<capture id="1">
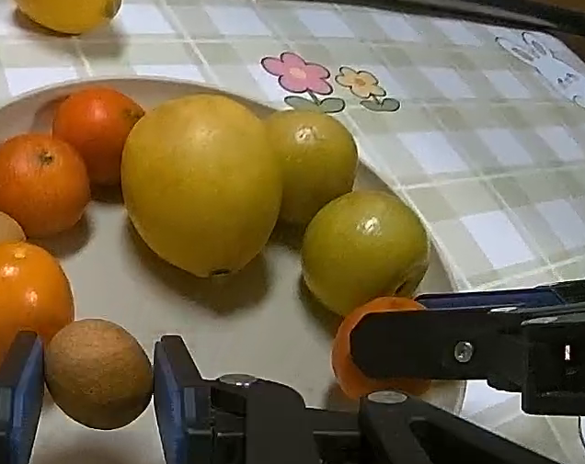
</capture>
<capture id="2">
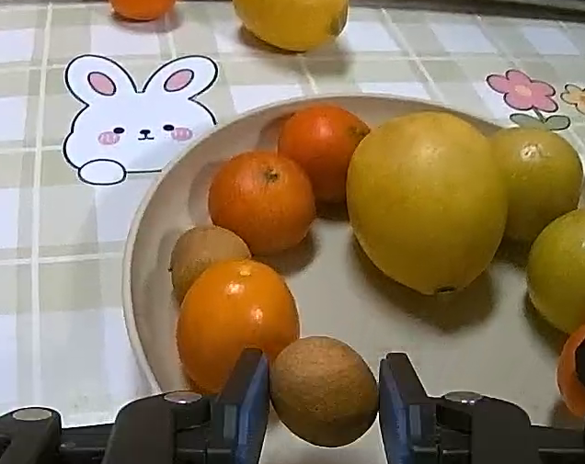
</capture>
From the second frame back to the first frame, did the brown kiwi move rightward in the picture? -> no
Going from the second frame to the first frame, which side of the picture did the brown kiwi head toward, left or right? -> left
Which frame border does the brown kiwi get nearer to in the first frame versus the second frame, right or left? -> left
